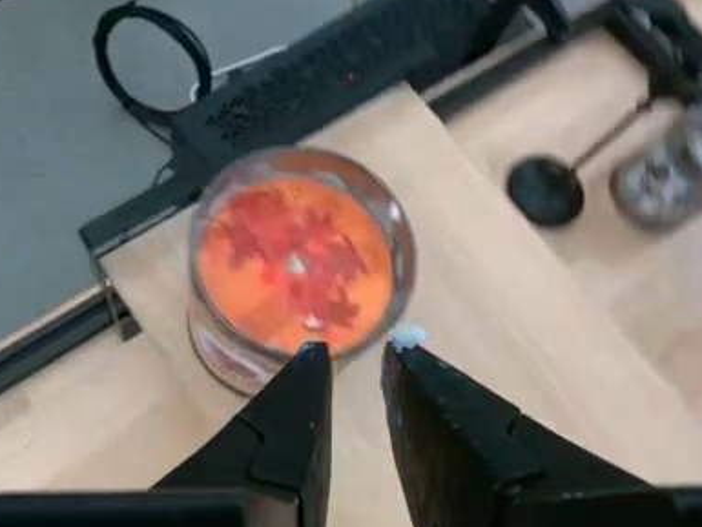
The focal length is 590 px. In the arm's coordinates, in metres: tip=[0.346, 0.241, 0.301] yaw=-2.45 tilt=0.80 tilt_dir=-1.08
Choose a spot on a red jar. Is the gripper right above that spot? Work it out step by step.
Red jar: at (298, 270)
Where the gripper would land: (221, 479)
Error right in the image ≈ 0.002 m
Error up in the image ≈ 0.046 m
Image right, in the arm's axes = (cos(yaw), sin(yaw)) = (cos(-2.45), sin(-2.45)) = (-0.770, -0.638)
Image up, in the arm's axes = (-sin(yaw), cos(yaw)) = (0.638, -0.770)
Move = error right × image right + error up × image up = 0.002 × (-0.770, -0.638) + 0.046 × (0.638, -0.770) = (0.028, -0.037) m
New position = tip + move = (0.346, 0.241) + (0.028, -0.037) = (0.374, 0.204) m
Length of the move = √(0.028² + (-0.037)²) = 0.046 m
Lined up (within 0.02 m)? 0.046 ≥ 0.02, so no
